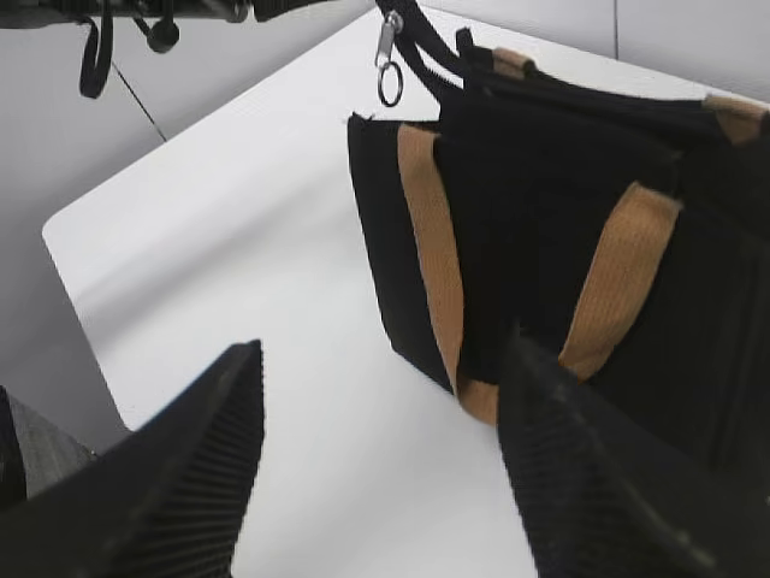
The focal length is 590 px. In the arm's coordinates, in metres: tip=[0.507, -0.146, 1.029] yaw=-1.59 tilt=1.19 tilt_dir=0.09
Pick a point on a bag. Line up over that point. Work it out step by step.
Bag: pixel (542, 181)
Where the gripper would land: below the picture
Offset right in the picture ≈ 0.057 m
Offset up in the picture ≈ 0.148 m
Picture right, in the arm's axes = (cos(yaw), sin(yaw)) = (cos(-1.59), sin(-1.59)) = (-0.019, -1.000)
Picture up, in the arm's axes = (-sin(yaw), cos(yaw)) = (1.000, -0.019)
Move = offset right × picture right + offset up × picture up = 0.057 × (-0.019, -1.000) + 0.148 × (1.000, -0.019) = (0.147, -0.060) m
Goal = tip + move = (0.507, -0.146) + (0.147, -0.060) = (0.654, -0.206) m
Length of the move = √(0.147² + (-0.060)²) = 0.159 m
Lined up before the move (within 0.02 m)? 0.159 ≥ 0.02, so no
